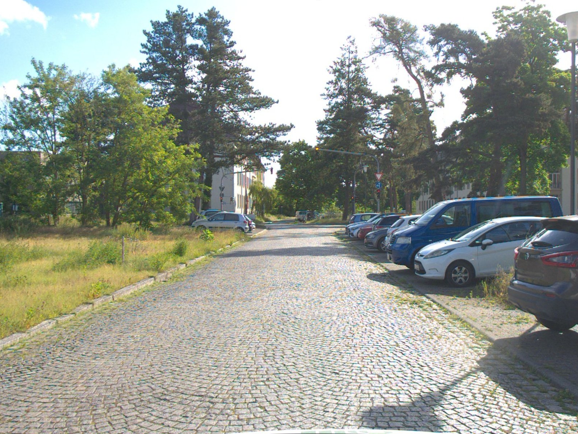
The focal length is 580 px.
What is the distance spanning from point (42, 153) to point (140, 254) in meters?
26.4

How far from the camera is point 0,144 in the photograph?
36002mm

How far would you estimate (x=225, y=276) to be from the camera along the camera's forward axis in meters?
14.8

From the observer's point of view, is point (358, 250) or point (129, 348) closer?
point (129, 348)

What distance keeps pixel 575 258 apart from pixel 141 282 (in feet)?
30.8

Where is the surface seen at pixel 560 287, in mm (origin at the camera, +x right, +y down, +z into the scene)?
(3171, 782, 6677)

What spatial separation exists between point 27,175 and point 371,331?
32.6m

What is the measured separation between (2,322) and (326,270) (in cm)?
961

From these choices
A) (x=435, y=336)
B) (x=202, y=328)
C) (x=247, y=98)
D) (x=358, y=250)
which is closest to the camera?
(x=435, y=336)

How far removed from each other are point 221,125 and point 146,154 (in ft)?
76.1

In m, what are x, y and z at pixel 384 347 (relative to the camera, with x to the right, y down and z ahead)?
(1.10, 1.43, 6.67)

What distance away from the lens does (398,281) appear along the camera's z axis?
1413 cm

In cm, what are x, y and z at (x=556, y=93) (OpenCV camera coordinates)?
(2249, -986, 4806)

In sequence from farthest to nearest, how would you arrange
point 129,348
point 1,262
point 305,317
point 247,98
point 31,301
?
point 247,98
point 1,262
point 31,301
point 305,317
point 129,348

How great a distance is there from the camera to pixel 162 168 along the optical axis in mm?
36917

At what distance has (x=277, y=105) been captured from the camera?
2383 inches

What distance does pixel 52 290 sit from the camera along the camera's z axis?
11.2 m

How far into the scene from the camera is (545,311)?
6897mm

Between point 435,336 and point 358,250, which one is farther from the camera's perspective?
point 358,250

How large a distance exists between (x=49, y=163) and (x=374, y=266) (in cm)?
2352

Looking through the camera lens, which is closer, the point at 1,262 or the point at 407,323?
the point at 407,323

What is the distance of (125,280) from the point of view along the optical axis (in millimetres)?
12830

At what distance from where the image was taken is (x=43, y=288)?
1151 centimetres
